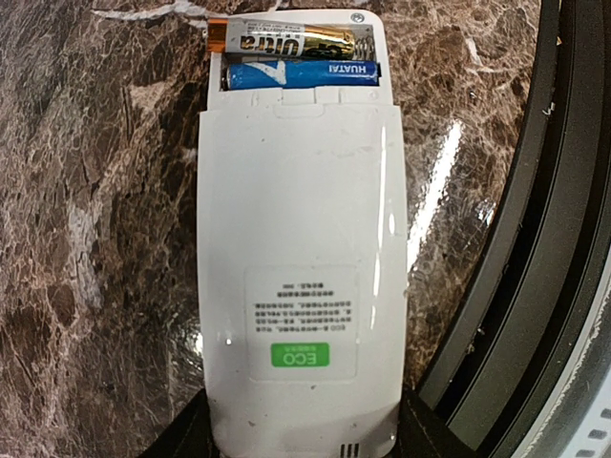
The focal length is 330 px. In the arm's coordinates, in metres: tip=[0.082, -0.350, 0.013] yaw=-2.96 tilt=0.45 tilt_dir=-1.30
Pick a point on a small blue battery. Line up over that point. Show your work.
Small blue battery: at (279, 73)
Spot straight below the gripper: (305, 403)
Gap right in the picture ≈ -0.006 m
Gap up in the picture ≈ 0.097 m
Picture right, in the arm's axes = (cos(yaw), sin(yaw)) = (cos(-2.96), sin(-2.96)) = (-0.984, -0.181)
Picture up, in the arm's axes = (-sin(yaw), cos(yaw)) = (0.181, -0.984)
Move = gap right * picture right + gap up * picture up = -0.006 * (-0.984, -0.181) + 0.097 * (0.181, -0.984) = (0.023, -0.094) m
Target = tip + move = (0.082, -0.350) + (0.023, -0.094) = (0.105, -0.444) m
Length of the move = sqrt(0.023^2 + (-0.094)^2) = 0.097 m
Lined up to begin with (within 0.02 m)? 0.097 >= 0.02, so no
